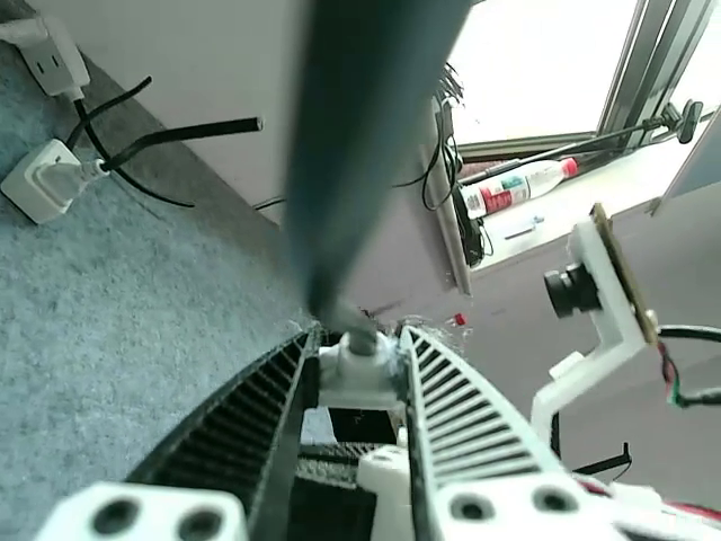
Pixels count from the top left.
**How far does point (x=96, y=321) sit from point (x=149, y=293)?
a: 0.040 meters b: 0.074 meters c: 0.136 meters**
b: 0.074 meters

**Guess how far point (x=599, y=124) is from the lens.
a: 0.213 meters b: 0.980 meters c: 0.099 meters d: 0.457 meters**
b: 0.980 meters

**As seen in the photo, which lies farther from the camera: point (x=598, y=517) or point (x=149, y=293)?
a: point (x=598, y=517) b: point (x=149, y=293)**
b: point (x=149, y=293)

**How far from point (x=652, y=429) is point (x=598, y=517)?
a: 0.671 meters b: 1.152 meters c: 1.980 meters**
c: 1.980 meters

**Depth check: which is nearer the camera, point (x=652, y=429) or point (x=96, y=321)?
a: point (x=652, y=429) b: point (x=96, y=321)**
b: point (x=96, y=321)

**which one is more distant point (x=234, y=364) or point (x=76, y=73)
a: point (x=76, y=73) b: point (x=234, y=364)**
b: point (x=234, y=364)

